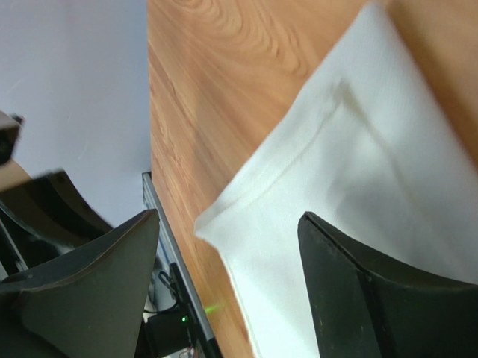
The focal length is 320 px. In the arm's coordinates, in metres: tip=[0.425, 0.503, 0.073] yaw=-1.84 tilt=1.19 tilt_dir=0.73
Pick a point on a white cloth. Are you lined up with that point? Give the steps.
White cloth: pixel (361, 162)
Going straight down, the gripper lands at: (319, 194)
Error right in the picture ≈ 0.025 m
Error up in the picture ≈ 0.026 m
Picture right, in the arm's axes = (cos(yaw), sin(yaw)) = (cos(-1.84), sin(-1.84)) = (-0.266, -0.964)
Picture up, in the arm's axes = (-sin(yaw), cos(yaw)) = (0.964, -0.266)
Move = error right * picture right + error up * picture up = 0.025 * (-0.266, -0.964) + 0.026 * (0.964, -0.266) = (0.018, -0.031) m
Target = tip + move = (0.425, 0.503) + (0.018, -0.031) = (0.443, 0.472) m
Distance to move = sqrt(0.018^2 + (-0.031)^2) = 0.036 m
Lined up (within 0.02 m)? 0.036 >= 0.02, so no
